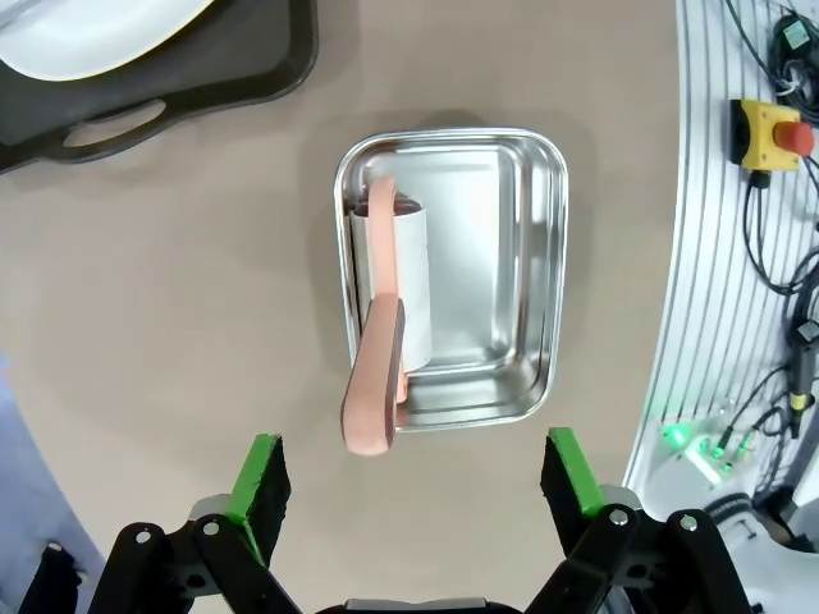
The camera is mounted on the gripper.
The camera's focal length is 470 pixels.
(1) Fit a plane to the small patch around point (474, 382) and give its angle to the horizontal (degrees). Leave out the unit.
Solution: 79
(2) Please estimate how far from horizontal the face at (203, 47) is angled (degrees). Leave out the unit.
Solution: 1
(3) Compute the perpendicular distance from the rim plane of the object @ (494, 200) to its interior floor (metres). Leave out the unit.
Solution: 0.056
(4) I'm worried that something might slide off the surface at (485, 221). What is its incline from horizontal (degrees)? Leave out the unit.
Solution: 1
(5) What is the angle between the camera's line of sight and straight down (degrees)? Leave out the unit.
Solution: 23
